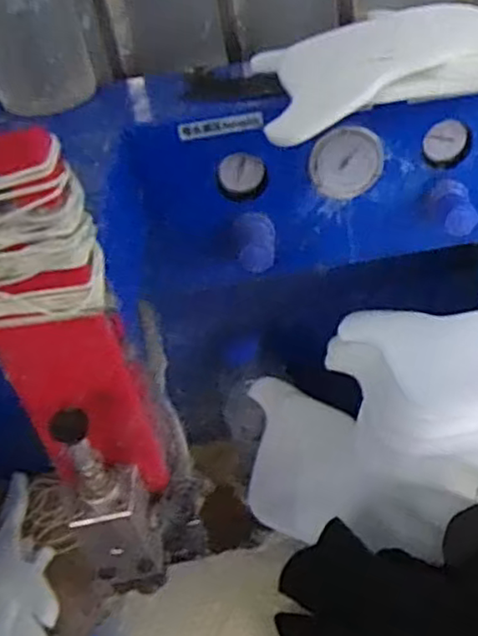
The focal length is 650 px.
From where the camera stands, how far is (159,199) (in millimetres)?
541

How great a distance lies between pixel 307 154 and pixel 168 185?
0.125m

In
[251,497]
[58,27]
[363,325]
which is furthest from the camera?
[251,497]

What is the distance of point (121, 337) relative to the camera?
0.354 meters

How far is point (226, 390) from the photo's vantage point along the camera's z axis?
27.99 inches

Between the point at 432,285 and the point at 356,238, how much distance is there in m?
0.228

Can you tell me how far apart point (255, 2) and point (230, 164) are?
0.261m

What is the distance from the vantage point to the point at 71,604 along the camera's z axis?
26.28 inches

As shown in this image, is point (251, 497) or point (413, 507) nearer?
point (413, 507)

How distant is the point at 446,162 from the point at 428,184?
0.99 inches

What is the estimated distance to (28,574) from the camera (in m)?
0.666

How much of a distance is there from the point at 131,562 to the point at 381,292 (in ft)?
1.413

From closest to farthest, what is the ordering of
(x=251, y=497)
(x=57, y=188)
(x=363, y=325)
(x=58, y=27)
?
1. (x=57, y=188)
2. (x=58, y=27)
3. (x=363, y=325)
4. (x=251, y=497)

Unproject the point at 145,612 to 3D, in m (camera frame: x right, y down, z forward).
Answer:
(-0.087, 0.284, 0.654)

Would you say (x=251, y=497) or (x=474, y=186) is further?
(x=251, y=497)

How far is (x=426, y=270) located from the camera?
719 millimetres

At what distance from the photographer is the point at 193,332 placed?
70.0cm

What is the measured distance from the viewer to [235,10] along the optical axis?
1.787 ft

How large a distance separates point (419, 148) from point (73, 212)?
0.302m

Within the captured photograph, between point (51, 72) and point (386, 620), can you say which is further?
point (386, 620)

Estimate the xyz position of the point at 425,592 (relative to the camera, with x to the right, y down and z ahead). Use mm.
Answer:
(148, 215, 508)

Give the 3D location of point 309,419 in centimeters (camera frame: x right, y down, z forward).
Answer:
(7.2, 9.9, 64.2)

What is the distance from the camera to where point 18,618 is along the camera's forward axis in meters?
0.624
